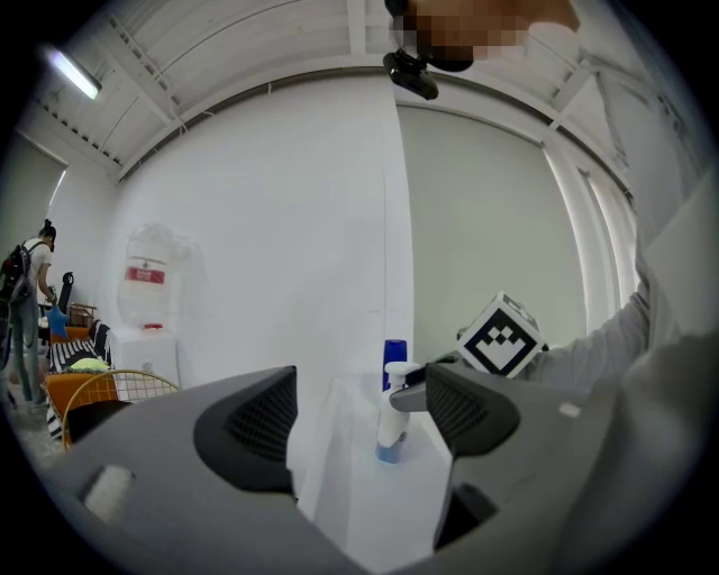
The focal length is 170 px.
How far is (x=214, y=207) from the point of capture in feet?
2.019

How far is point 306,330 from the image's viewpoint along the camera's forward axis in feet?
1.726

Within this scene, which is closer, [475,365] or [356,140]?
[475,365]

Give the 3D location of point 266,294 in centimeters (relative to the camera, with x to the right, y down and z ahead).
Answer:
(-33.8, 3.1, 54.7)

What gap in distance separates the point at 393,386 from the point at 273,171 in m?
0.906

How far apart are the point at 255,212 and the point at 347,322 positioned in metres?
0.581

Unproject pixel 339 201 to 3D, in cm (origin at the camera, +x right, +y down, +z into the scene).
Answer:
(-8.7, -31.8, 59.3)

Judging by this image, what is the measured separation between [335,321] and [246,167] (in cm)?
86.8

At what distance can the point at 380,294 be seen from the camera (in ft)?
1.775

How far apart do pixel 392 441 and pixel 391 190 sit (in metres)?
0.745

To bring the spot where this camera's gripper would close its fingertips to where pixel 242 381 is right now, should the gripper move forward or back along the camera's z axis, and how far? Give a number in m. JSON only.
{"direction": "back", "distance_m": 0.053}

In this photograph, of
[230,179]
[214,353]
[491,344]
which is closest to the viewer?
[491,344]

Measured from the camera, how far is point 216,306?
54.4 cm

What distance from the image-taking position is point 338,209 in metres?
0.588

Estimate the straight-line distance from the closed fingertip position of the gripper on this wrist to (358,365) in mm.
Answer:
445

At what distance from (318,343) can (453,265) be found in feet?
2.099

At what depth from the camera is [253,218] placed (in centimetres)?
59.5

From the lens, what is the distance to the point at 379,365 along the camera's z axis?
1.660ft

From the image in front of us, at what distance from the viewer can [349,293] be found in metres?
0.543

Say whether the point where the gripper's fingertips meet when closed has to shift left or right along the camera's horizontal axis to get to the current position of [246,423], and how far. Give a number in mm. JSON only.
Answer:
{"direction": "left", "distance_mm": 48}

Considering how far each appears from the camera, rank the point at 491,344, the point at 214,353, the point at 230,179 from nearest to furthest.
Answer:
the point at 491,344 < the point at 214,353 < the point at 230,179

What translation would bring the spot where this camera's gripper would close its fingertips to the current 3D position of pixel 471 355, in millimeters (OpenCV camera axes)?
(97, 14, 31)

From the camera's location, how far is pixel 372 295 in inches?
21.28

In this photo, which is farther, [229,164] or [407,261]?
[229,164]

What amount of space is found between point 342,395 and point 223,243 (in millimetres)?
740

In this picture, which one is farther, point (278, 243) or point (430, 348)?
point (430, 348)

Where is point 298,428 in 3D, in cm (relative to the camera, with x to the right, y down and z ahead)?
(-22.6, 49.9, 46.4)
